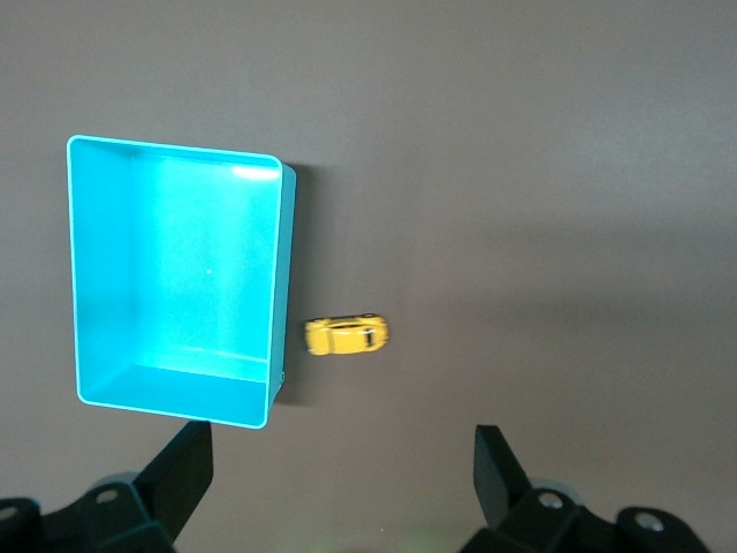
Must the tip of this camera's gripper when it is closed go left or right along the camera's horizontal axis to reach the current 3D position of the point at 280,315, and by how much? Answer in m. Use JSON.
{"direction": "left", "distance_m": 0.105}

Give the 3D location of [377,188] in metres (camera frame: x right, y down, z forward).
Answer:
(0.006, -0.118, 0.567)

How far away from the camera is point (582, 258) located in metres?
0.566

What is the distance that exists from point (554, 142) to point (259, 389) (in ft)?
1.634

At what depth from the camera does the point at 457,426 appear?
62.7 cm

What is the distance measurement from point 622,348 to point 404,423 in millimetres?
310

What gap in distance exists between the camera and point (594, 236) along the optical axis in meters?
0.559

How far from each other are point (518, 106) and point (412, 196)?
0.165m

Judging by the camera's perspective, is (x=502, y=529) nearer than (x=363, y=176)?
Yes

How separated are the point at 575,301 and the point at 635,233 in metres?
0.110

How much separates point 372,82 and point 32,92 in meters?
0.440

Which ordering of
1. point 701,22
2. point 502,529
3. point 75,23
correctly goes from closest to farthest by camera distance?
point 502,529
point 701,22
point 75,23

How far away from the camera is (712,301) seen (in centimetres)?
56.5

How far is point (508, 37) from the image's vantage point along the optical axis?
0.519 m

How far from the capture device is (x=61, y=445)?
2.238 feet

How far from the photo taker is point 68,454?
685mm

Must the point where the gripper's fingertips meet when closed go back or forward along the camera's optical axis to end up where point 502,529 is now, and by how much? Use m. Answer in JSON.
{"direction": "back", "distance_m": 0.074}

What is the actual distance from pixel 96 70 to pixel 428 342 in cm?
55.4

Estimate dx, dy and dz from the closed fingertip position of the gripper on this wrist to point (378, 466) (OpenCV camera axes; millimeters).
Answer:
(19, 207, 486)

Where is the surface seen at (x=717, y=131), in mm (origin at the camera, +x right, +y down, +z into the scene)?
(409, -177, 524)

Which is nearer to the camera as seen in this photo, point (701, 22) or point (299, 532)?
point (701, 22)

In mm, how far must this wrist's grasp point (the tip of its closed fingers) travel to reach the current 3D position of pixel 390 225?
434

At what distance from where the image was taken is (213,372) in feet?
2.088

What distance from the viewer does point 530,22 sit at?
0.514m

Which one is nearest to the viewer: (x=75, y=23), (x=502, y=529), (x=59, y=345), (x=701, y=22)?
(x=502, y=529)

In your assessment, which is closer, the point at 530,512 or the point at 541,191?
the point at 530,512

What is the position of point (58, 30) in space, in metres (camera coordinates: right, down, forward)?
(-0.392, -0.314, 0.554)
